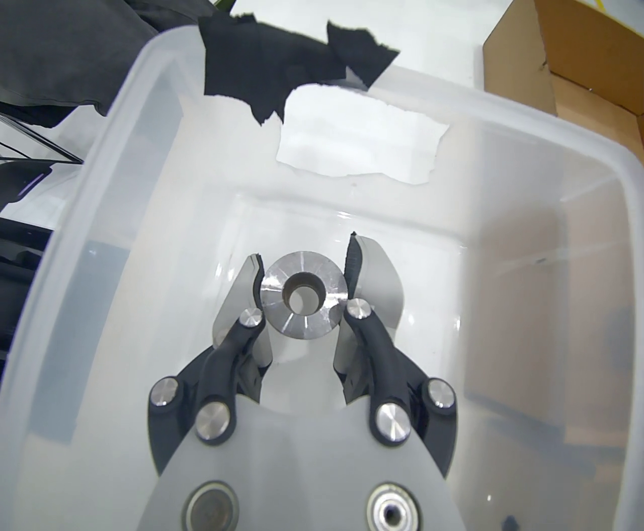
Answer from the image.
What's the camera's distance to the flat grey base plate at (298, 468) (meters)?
0.05 meters
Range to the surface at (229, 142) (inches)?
5 inches
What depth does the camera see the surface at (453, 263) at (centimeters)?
17 centimeters
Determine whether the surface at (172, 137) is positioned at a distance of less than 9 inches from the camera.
yep
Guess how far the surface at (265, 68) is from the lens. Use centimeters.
9 centimeters
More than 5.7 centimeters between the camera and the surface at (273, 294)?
yep
